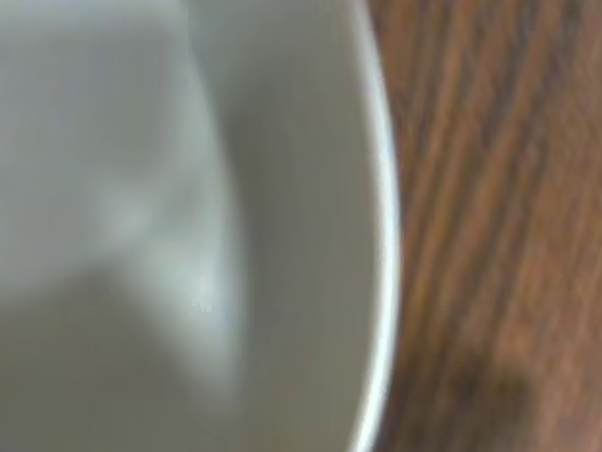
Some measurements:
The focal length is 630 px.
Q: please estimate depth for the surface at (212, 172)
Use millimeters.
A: 127
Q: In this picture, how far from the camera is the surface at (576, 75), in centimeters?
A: 10.1
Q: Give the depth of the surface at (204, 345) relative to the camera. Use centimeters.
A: 14.0
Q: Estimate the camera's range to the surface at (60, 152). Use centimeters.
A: 13.7
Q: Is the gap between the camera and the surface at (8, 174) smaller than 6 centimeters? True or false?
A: False
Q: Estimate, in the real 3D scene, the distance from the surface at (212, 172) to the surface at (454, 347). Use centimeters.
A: 6.0
